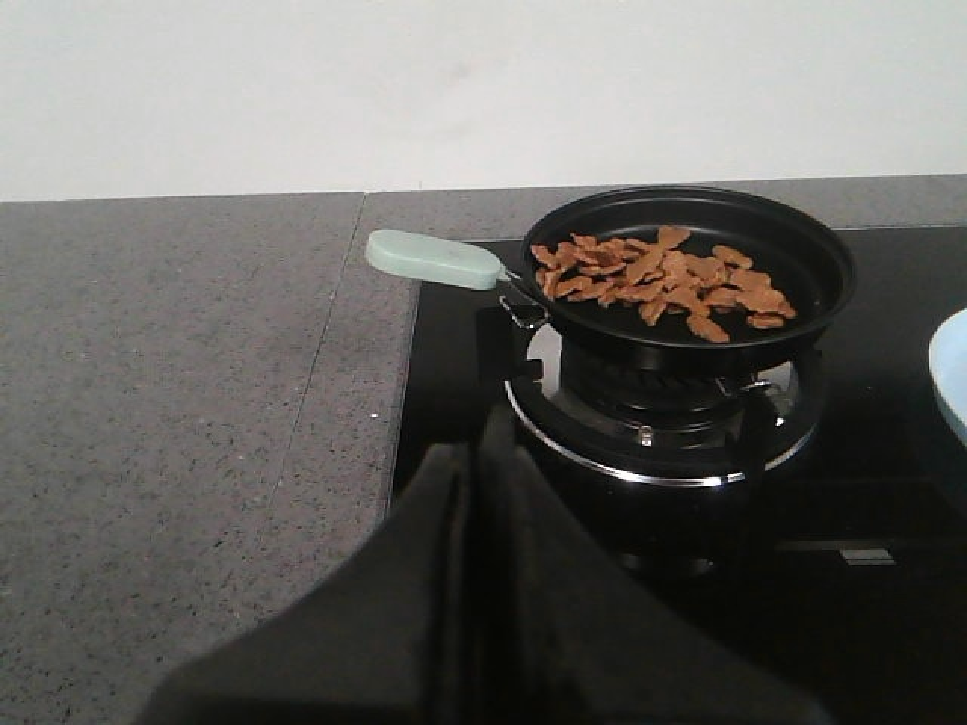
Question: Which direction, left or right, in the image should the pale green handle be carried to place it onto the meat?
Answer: Right

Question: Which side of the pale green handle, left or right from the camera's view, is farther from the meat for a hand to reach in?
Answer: Left

